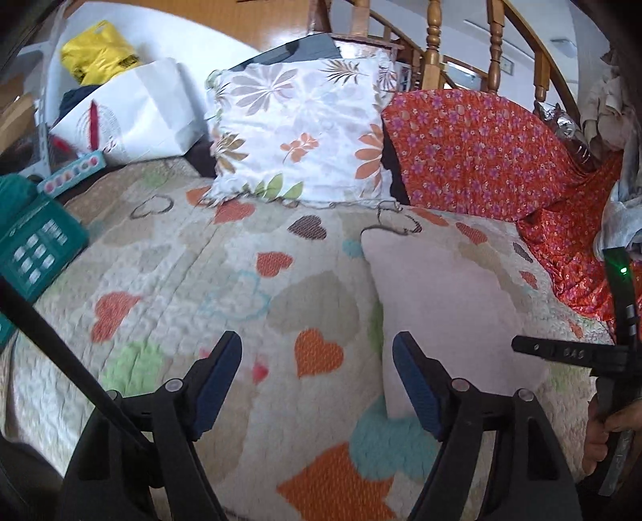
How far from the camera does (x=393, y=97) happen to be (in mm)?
480

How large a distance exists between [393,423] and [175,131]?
784mm

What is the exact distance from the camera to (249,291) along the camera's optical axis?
1.051ft

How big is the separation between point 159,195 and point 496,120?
90.4 centimetres

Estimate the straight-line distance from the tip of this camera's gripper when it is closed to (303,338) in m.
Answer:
0.144

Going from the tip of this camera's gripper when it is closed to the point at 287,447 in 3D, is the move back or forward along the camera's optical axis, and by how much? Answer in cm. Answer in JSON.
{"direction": "forward", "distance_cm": 3.8}

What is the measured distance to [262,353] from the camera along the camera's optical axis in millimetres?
245

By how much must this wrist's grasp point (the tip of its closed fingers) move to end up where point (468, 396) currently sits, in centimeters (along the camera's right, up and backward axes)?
(5.5, -1.1, 6.2)

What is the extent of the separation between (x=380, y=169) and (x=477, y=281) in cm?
34.1

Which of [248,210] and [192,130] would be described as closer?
[248,210]

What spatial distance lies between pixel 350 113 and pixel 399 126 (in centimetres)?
14.7

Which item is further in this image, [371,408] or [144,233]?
[144,233]

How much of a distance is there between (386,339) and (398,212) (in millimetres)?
376

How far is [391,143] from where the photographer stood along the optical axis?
21.59 inches

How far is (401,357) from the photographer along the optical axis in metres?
0.106

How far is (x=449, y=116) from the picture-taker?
47.5 centimetres

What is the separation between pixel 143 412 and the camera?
0.182ft

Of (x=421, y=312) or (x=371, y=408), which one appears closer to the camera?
(x=371, y=408)

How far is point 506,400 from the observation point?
0.061m

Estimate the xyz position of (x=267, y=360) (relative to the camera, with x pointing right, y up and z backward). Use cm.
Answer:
(-5.2, -9.5, -23.9)

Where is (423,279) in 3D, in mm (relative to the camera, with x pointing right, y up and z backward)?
(138, -14, -300)

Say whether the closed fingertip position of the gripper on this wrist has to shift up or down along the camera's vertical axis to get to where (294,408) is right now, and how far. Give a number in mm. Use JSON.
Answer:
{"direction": "down", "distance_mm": 93}

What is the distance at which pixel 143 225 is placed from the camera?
398 mm

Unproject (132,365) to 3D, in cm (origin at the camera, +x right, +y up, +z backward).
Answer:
(-19.6, -10.2, -19.2)

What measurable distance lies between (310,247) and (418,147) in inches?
16.10

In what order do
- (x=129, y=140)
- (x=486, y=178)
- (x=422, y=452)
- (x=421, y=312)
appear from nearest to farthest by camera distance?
(x=422, y=452) → (x=421, y=312) → (x=129, y=140) → (x=486, y=178)

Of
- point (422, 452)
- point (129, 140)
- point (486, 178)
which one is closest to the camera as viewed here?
point (422, 452)
